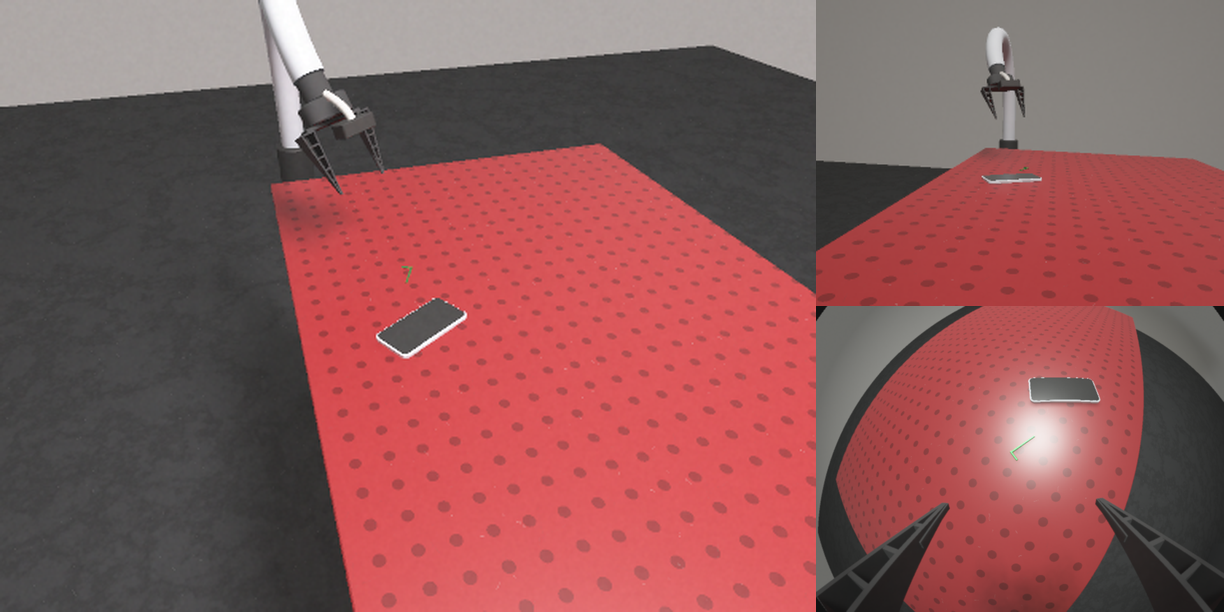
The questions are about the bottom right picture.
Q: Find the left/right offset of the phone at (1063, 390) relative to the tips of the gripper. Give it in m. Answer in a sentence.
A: Lining my fingers up with the phone at (1063, 390) takes a sideways move of 0.085 meters to the right.
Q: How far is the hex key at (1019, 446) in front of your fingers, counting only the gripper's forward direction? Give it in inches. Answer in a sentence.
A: The approach-axis offset between the TCP and the hex key at (1019, 446) is 6.9 inches.
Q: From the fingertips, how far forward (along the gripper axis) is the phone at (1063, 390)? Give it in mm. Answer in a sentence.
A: Counting only the direction the gripper points, the phone at (1063, 390) is ahead of the jaw tips by 230 millimeters.
